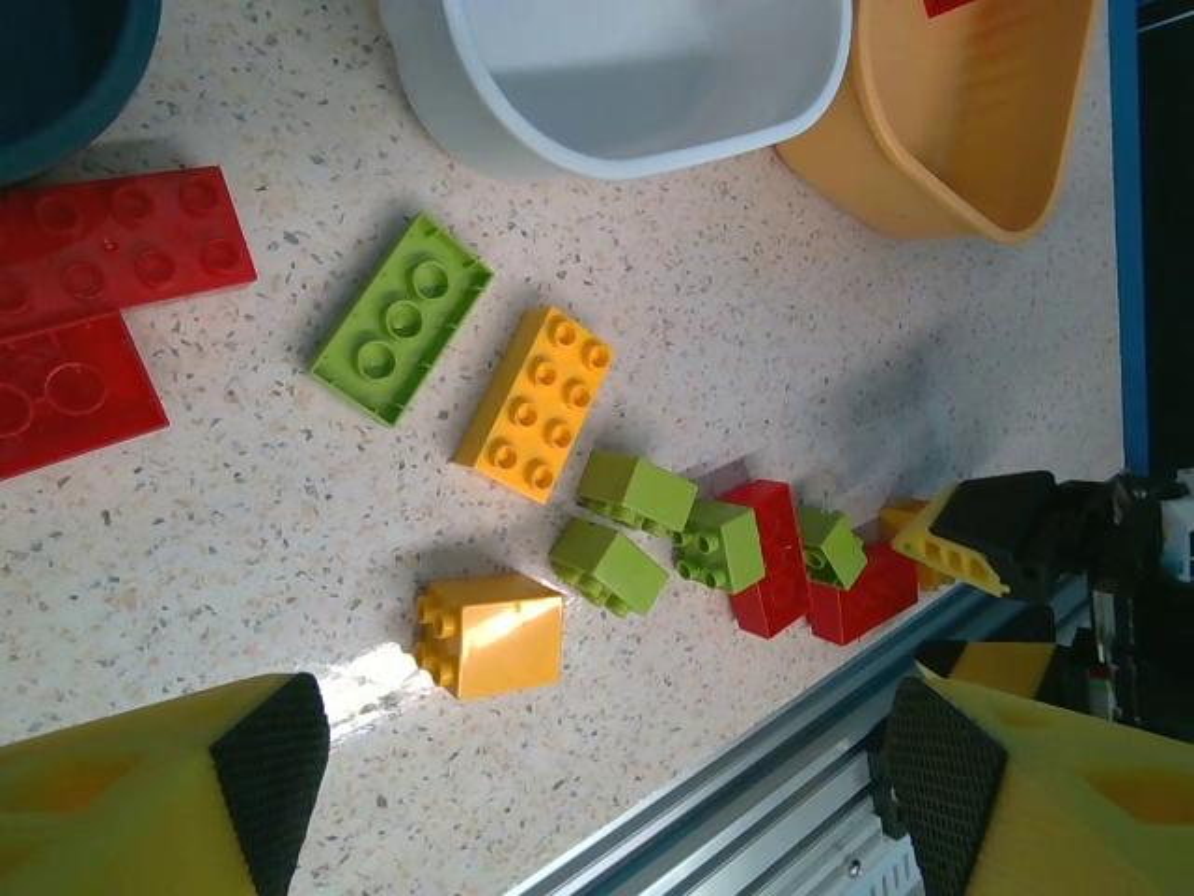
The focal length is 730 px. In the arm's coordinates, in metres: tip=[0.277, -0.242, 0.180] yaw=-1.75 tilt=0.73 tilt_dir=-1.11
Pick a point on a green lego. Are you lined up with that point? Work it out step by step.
Green lego: at (413, 307)
Where the gripper would land, going straight down: (300, 527)
Offset right in the image ≈ 0.034 m
Offset up in the image ≈ 0.070 m
Image right, in the arm's axes = (cos(yaw), sin(yaw)) = (cos(-1.75), sin(-1.75)) = (-0.178, -0.984)
Image up, in the arm's axes = (-sin(yaw), cos(yaw)) = (0.984, -0.178)
Move = offset right × image right + offset up × image up = 0.034 × (-0.178, -0.984) + 0.070 × (0.984, -0.178) = (0.063, -0.046) m
Goal = tip + move = (0.277, -0.242) + (0.063, -0.046) = (0.340, -0.288) m
Distance to move = √(0.063² + (-0.046)²) = 0.078 m
Lined up (within 0.02 m)? 0.078 ≥ 0.02, so no
